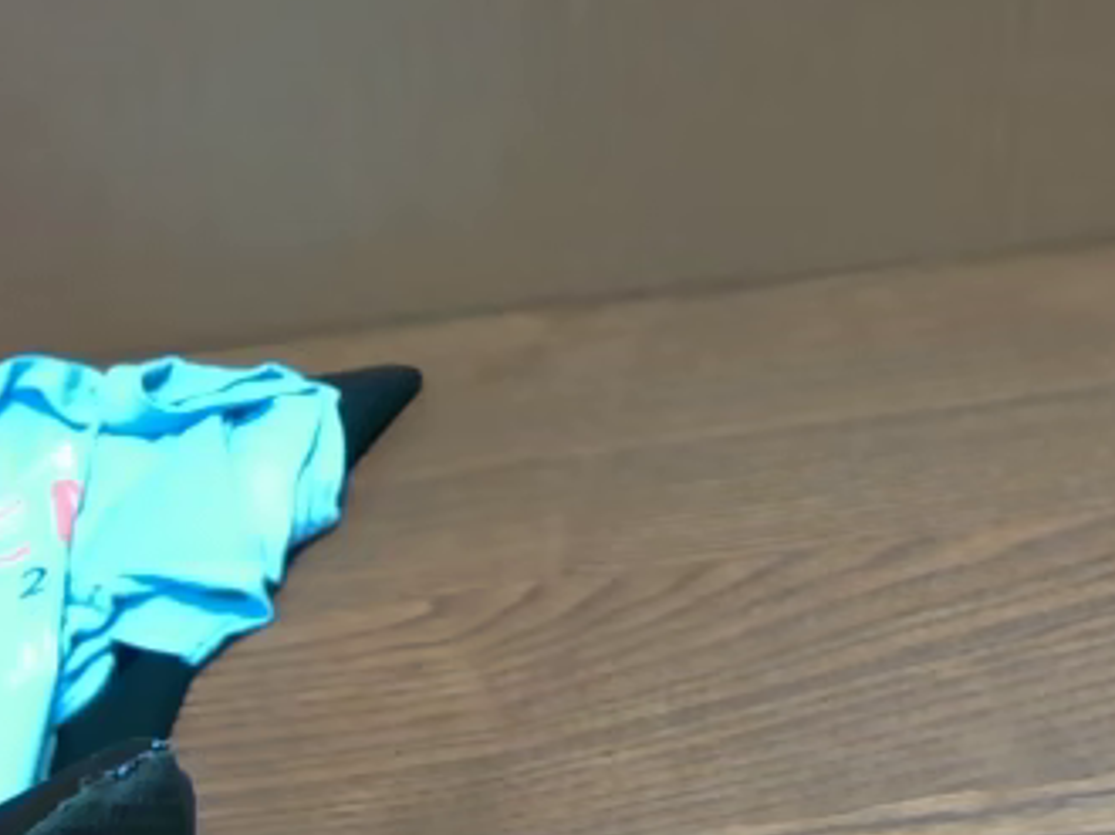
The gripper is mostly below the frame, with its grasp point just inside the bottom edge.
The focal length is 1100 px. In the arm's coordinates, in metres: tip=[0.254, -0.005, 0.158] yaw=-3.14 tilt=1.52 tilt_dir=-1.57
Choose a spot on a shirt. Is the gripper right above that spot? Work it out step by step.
Shirt: pixel (15, 566)
Spot straight below the gripper: below the image
Gap right in the image ≈ -0.261 m
Gap up in the image ≈ 0.242 m
Image right, in the arm's axes = (cos(yaw), sin(yaw)) = (cos(-3.14), sin(-3.14)) = (-1.000, -0.002)
Image up, in the arm's axes = (-sin(yaw), cos(yaw)) = (0.002, -1.000)
Move = gap right × image right + gap up × image up = -0.261 × (-1.000, -0.002) + 0.242 × (0.002, -1.000) = (0.261, -0.241) m
Goal = tip + move = (0.254, -0.005) + (0.261, -0.241) = (0.515, -0.246) m
Distance to move = √(0.261² + (-0.241)²) = 0.355 m
Lined up (within 0.02 m)? 0.355 ≥ 0.02, so no
